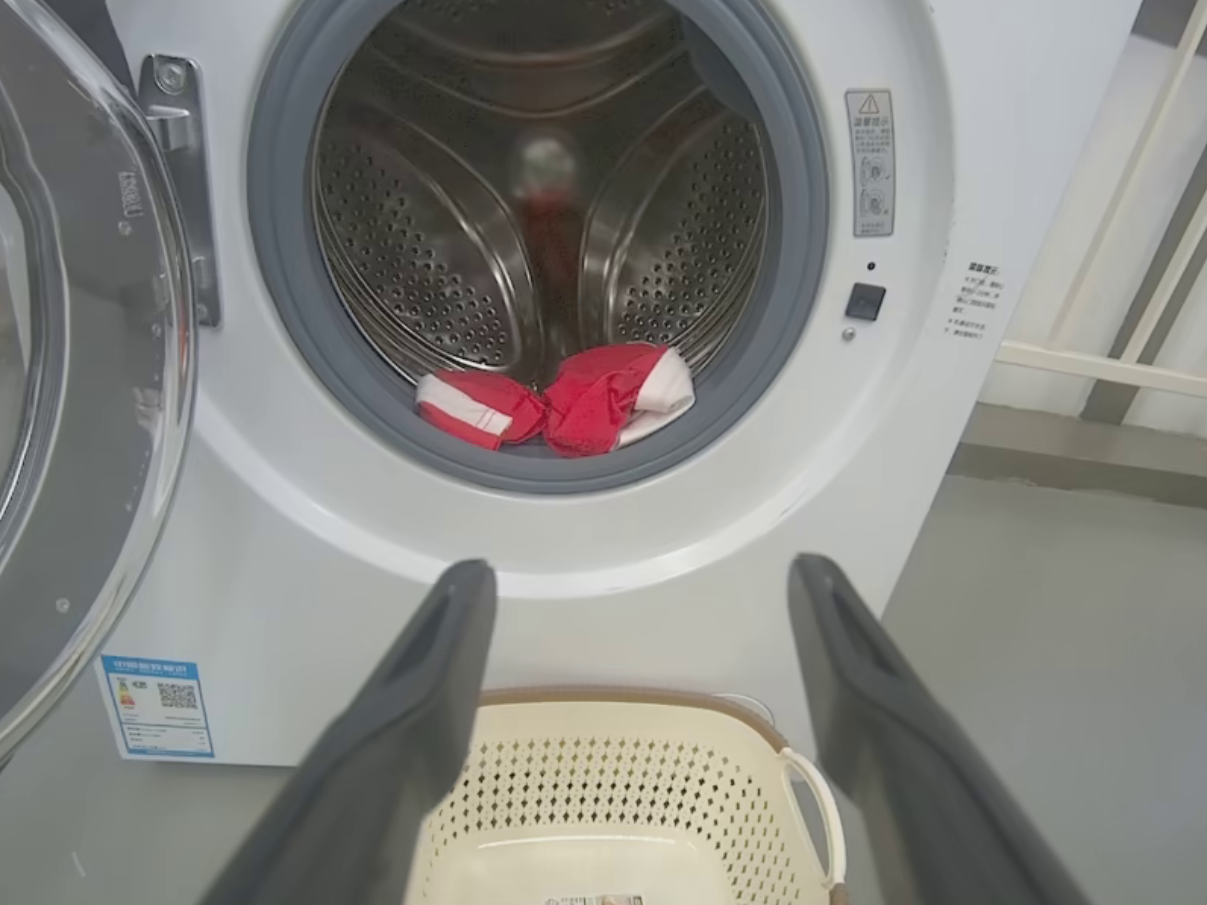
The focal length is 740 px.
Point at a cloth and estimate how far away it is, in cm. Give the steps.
Location: (473, 403)
Opposite edges: (416, 386), (539, 427)
Size in pixels = √((539 − 416)² + (427 − 386)²) = 130 px
Actual size ≈ 9.2 cm
Distance from the camera = focal length × actual size / size in pixels = 740 × 9.2 / 130 = 52.4 cm
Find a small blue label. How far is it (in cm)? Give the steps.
Location: (149, 684)
Opposite edges: (111, 706), (203, 706)
Size in pixels = 203 − 111 = 92 px
Actual size ≈ 7.2 cm
Distance from the camera = focal length × actual size / size in pixels = 740 × 7.2 / 92 = 57.9 cm
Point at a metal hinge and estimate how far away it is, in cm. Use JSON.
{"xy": [170, 75], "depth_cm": 37.2}
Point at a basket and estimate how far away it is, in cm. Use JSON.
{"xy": [628, 893], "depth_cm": 60.8}
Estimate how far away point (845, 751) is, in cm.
8.4
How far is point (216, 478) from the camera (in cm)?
47.5
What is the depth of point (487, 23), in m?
0.665
